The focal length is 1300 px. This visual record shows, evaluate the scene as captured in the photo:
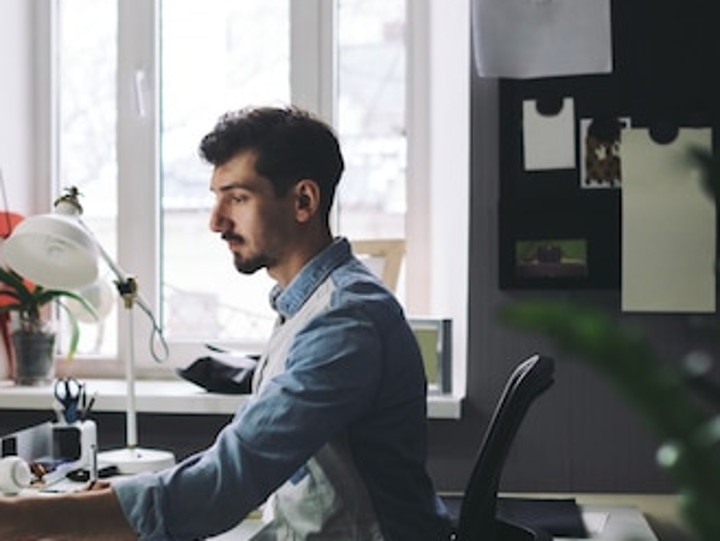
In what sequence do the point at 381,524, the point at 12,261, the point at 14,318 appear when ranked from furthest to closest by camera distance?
the point at 14,318
the point at 12,261
the point at 381,524

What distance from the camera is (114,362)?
10.7 feet

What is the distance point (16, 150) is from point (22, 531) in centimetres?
199

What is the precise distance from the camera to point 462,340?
2.83m

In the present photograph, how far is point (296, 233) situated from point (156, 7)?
1510mm

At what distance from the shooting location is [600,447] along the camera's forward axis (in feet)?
8.56

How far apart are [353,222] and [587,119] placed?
2.53ft

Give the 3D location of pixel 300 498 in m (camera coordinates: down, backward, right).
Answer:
(0.33, -1.89, -0.09)

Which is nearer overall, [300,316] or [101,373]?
[300,316]

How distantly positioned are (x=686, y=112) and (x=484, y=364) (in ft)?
2.10

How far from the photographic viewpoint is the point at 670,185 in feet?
8.54

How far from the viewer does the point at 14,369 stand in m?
3.12

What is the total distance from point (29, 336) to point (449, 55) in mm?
1183

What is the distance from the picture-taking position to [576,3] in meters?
2.63

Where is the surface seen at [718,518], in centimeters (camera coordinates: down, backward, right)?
(10, -54, 15)

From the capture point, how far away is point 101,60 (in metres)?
3.38

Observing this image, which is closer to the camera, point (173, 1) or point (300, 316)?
point (300, 316)

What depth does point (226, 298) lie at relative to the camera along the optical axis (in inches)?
129

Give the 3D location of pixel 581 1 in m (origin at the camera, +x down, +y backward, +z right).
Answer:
(-0.54, -2.63, 0.44)

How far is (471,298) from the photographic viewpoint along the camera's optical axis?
2685mm

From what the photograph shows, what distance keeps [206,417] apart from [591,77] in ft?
3.59

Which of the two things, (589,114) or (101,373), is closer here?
(589,114)

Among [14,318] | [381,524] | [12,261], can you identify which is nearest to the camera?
[381,524]
